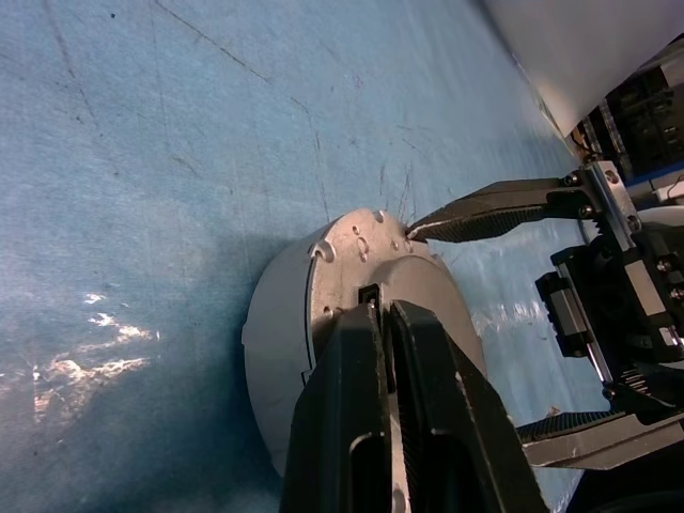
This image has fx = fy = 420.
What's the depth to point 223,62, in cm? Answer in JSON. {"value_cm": 15.2}
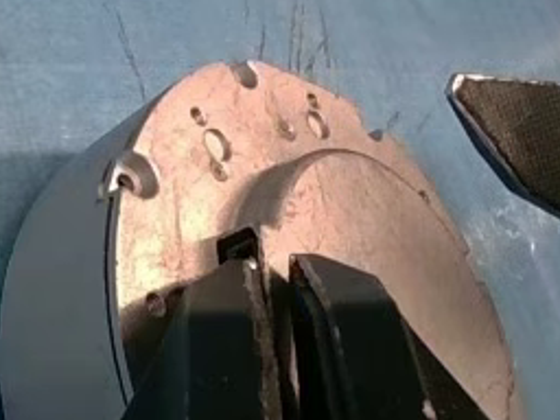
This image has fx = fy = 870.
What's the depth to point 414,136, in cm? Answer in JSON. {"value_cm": 26.4}
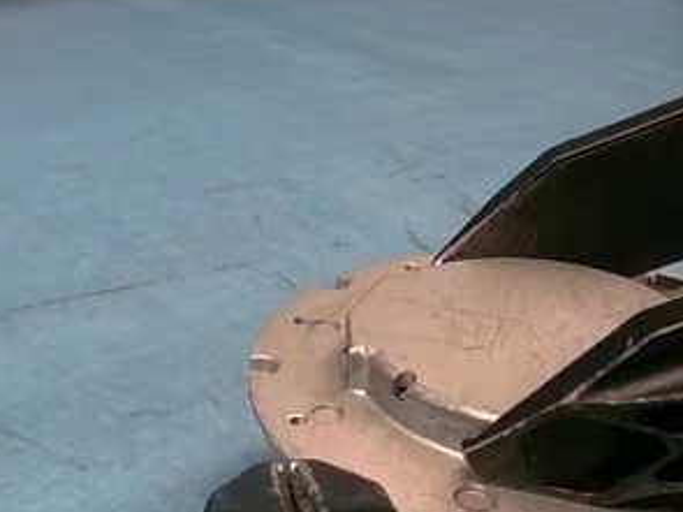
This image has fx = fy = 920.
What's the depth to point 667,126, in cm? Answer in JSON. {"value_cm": 16.9}
